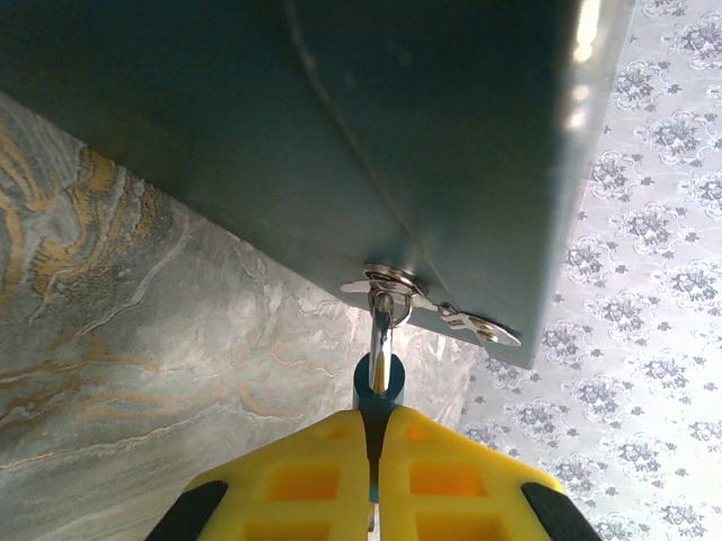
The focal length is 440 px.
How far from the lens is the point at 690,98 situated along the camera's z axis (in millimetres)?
540

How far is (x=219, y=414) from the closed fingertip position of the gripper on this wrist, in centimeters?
5.3

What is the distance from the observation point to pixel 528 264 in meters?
0.061

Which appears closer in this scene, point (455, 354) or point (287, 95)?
point (287, 95)

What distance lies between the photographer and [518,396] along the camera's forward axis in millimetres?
632

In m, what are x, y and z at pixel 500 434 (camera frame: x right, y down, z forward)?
(0.196, 0.239, 0.644)

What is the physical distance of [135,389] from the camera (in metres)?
0.095

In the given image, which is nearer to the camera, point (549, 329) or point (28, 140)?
point (28, 140)

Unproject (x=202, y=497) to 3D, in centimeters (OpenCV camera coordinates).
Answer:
(-2.2, 3.1, 5.9)

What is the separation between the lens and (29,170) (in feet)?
0.218

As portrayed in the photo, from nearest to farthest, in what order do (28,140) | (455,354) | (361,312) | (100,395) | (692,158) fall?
1. (28,140)
2. (100,395)
3. (361,312)
4. (455,354)
5. (692,158)

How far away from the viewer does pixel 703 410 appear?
0.544 meters

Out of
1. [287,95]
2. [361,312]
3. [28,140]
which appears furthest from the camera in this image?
[361,312]

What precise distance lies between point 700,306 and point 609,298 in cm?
10.0

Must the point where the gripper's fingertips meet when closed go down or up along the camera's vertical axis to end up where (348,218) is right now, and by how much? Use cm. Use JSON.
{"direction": "up", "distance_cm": 4.3}

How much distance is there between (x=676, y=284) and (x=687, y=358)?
9.4cm

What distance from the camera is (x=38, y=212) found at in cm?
6.9

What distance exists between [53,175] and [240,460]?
0.054 m

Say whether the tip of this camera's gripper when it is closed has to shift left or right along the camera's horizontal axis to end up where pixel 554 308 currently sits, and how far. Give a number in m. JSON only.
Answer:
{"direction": "right", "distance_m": 0.259}

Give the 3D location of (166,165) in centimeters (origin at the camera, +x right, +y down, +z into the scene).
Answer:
(-3.0, -1.6, 6.7)

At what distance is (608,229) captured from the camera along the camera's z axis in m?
0.581

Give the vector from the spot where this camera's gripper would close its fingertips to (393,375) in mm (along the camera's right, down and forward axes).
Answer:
(4, -13, 2)

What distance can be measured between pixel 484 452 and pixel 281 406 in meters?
0.098

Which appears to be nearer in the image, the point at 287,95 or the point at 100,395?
the point at 287,95

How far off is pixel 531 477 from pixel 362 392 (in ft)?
0.125

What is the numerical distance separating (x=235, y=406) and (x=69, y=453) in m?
0.049

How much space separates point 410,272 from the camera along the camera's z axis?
81mm
